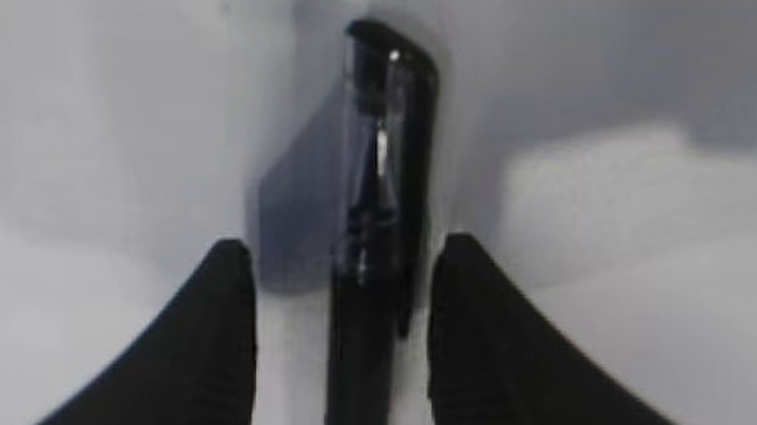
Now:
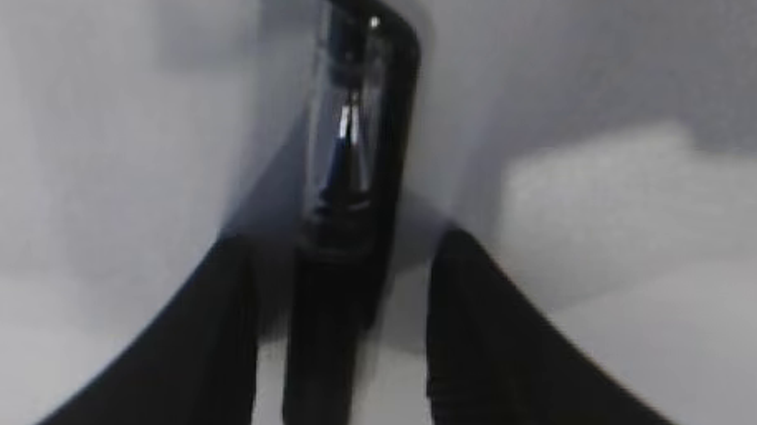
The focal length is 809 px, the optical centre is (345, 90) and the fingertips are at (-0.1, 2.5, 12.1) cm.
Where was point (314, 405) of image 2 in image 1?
[354, 416]
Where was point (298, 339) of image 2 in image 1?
[336, 350]
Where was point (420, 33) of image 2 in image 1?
[438, 61]
